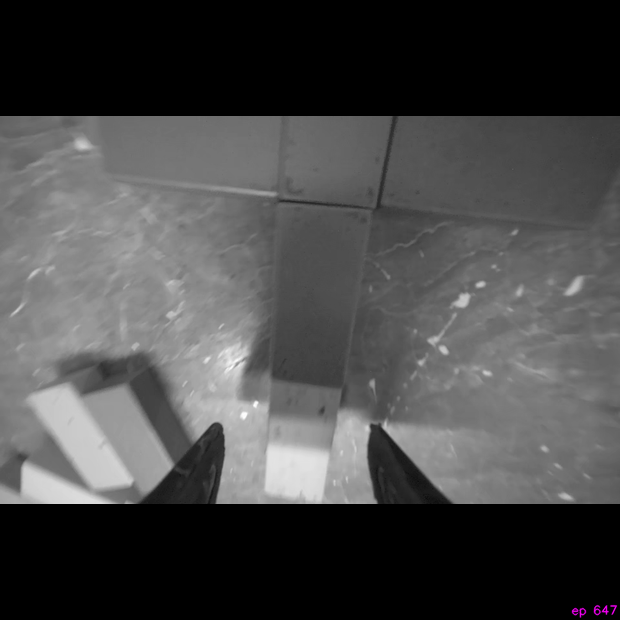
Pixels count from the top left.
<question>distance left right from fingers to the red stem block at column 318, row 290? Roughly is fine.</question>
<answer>Right 6 mm</answer>
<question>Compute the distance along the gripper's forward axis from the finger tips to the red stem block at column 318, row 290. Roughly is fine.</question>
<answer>9 mm</answer>
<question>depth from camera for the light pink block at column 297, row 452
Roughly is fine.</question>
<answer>99 mm</answer>
